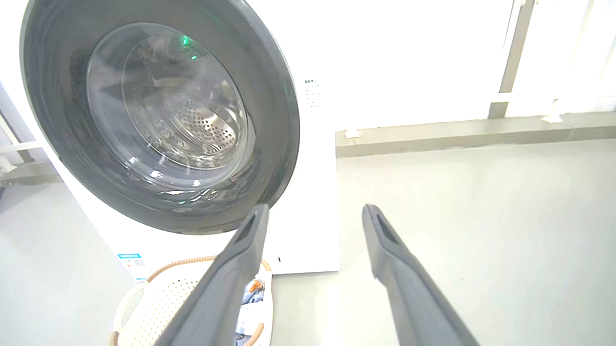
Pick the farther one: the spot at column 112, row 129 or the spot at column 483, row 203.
The spot at column 483, row 203.
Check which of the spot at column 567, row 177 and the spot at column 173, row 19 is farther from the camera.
The spot at column 567, row 177.
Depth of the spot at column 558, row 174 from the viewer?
Around 92.3 cm.
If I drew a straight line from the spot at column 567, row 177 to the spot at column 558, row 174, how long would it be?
Around 3.2 cm.
